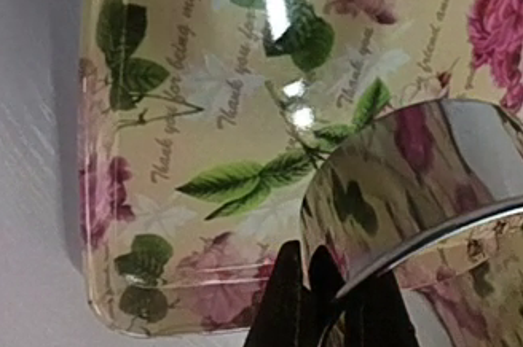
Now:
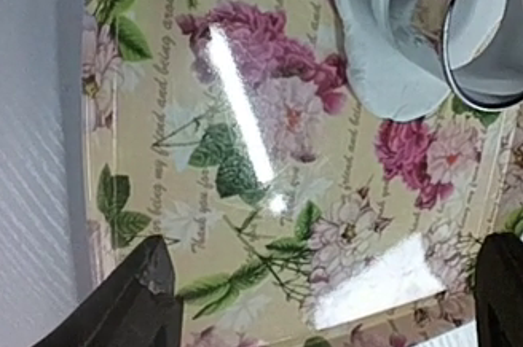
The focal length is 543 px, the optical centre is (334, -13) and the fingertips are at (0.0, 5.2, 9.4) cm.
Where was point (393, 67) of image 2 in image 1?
out of view
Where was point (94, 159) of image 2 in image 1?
out of view
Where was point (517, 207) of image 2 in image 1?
out of view
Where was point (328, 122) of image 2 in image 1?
out of view
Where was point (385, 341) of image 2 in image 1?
[431, 274]
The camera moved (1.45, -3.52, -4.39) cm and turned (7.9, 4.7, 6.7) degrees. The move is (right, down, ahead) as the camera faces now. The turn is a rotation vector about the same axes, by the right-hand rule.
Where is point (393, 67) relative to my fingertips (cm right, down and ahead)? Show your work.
Match in image 1: out of view, so can't triangulate
Estimated depth ≈ 20.4 cm
Right of the camera = (x − centre x) × depth ÷ focal length = (393 − 334) × 20.4 ÷ 543 = 2.2 cm
Down from the camera = (y − centre y) × depth ÷ focal length = (67 − (-13)) × 20.4 ÷ 543 = 3.0 cm
Offset = (right, down, depth) − fingertips = (2.2, 3.0, 20.4) − (0.0, 5.2, 9.4) = (2.2, -2.2, 11.0) cm
Between the fingers? no
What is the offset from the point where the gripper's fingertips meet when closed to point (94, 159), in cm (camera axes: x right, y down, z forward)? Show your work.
Match in image 1: out of view, so can't triangulate
Estimated depth ≈ 15.1 cm
Right of the camera ≈ -7.4 cm
Down from the camera ≈ 5.3 cm
Offset = (right, down, depth) − fingertips = (-7.4, 5.3, 15.1) − (0.0, 5.2, 9.4) = (-7.4, 0.1, 5.7) cm
Between the fingers? no
